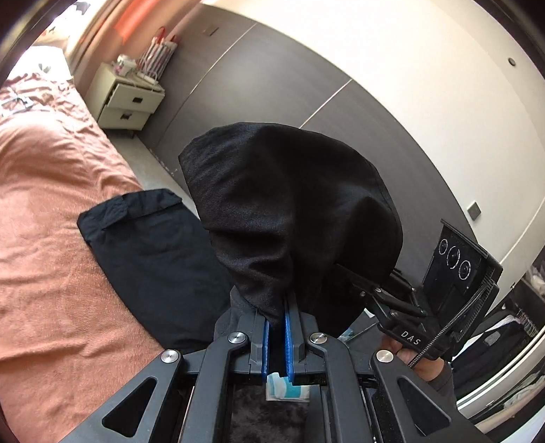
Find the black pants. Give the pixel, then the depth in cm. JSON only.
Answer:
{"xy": [291, 220], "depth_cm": 10.1}

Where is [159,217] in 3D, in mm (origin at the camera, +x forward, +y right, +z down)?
(337, -196, -11)

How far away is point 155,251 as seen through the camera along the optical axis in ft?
0.965

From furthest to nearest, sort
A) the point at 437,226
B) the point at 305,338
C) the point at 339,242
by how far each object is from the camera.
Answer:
the point at 437,226 > the point at 339,242 > the point at 305,338

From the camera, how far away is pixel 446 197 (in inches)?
34.06

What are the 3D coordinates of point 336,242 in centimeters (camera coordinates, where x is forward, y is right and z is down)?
(12.6, 3.9, 1.2)

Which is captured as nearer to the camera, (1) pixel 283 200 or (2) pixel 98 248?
(1) pixel 283 200

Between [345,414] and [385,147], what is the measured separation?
3.603 ft

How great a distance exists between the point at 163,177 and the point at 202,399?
1332 millimetres

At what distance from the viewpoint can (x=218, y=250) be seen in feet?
0.339

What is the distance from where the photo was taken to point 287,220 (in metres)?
0.100

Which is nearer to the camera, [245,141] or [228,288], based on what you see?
[245,141]

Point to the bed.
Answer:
(45, 241)

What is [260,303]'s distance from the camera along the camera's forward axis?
3.70 inches

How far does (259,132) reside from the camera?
10.3 centimetres

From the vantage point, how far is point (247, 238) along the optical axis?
0.328 ft

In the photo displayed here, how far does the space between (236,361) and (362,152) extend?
1054mm

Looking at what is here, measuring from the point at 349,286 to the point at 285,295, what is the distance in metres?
0.056

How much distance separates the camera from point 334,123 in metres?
0.936
